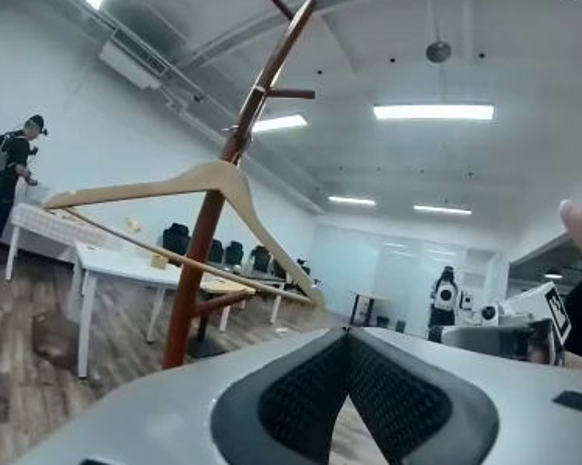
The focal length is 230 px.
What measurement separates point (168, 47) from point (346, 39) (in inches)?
100.91

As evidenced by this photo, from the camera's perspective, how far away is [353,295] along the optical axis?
562.2 centimetres

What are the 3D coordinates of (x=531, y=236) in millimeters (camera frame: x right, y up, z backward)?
(4178, -159, -2815)

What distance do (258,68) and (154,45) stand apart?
1.649m

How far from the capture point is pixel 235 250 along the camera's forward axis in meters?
4.928

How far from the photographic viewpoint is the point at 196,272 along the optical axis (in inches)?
13.87

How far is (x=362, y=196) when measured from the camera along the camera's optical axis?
6102 mm

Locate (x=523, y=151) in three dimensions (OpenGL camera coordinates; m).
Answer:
(3.598, 1.258, -2.424)

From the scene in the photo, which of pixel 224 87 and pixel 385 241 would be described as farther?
pixel 385 241

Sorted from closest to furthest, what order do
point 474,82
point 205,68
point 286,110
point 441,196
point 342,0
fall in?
point 342,0 → point 474,82 → point 205,68 → point 286,110 → point 441,196

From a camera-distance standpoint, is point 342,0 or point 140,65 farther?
point 140,65

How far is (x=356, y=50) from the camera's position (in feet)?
7.219

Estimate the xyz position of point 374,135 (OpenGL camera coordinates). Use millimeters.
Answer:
(1437, 1723, -3731)

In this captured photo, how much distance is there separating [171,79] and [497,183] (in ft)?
20.386

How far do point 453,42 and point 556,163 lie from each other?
2.523 m

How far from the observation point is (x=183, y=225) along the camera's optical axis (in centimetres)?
389.3

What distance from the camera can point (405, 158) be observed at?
4.078 meters

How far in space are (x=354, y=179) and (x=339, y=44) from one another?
395.8cm

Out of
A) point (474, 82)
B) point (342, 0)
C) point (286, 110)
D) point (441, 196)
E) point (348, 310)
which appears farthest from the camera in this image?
point (348, 310)

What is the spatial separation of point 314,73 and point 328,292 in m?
4.988

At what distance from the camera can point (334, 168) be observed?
555.7cm

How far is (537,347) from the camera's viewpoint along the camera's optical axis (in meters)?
0.140

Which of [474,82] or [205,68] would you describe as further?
[205,68]
